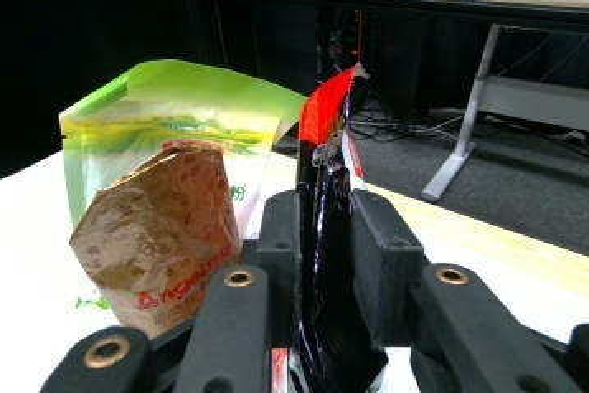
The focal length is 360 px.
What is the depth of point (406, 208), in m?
0.432
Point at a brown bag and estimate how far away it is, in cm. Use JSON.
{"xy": [155, 236], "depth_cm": 18.1}
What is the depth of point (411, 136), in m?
1.849
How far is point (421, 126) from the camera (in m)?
1.863
